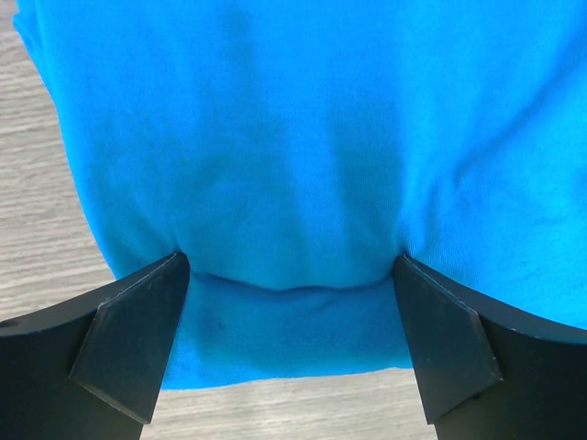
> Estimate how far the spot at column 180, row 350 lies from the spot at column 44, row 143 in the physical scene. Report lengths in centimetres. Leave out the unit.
10.3
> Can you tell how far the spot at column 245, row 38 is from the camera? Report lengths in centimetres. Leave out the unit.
13.3
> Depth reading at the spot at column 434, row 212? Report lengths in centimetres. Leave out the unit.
14.1
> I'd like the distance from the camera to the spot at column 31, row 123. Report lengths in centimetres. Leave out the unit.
14.6
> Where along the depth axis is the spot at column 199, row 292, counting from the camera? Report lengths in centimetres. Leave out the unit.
15.1
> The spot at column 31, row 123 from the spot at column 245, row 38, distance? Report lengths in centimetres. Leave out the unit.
9.5
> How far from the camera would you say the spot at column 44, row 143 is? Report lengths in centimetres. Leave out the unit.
14.7
